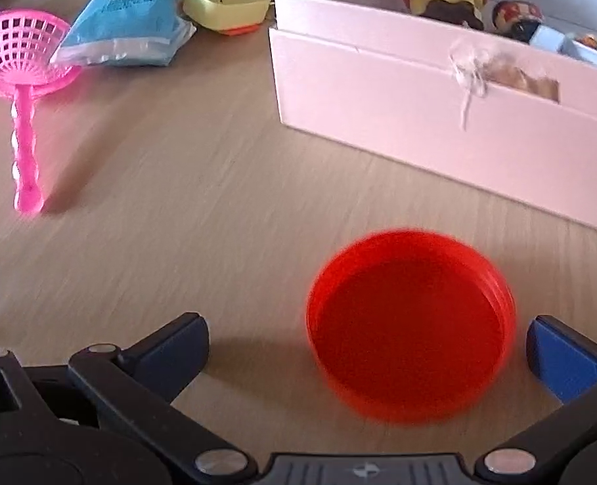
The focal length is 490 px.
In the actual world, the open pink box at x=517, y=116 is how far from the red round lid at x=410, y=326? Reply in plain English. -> Around 8 cm, point to point.
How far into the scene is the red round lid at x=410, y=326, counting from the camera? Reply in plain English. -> Close to 15 cm.
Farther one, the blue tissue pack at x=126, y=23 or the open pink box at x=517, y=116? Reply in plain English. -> That would be the blue tissue pack.
